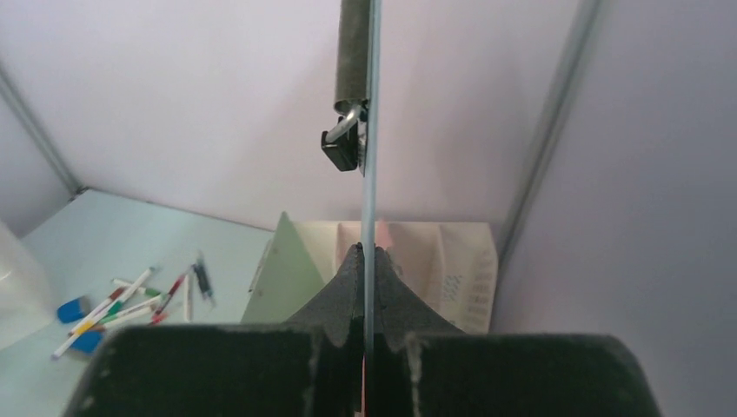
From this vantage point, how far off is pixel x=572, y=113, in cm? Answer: 54.0
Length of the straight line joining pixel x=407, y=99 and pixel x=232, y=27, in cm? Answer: 32.5
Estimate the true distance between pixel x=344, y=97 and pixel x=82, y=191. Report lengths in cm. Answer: 131.1
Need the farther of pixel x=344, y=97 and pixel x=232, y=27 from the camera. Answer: pixel x=232, y=27
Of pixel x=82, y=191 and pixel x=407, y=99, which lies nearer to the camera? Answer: pixel x=407, y=99
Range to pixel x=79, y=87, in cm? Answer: 83.5
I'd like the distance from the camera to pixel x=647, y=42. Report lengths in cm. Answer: 35.3
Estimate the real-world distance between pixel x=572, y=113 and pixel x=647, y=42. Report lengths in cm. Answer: 19.0
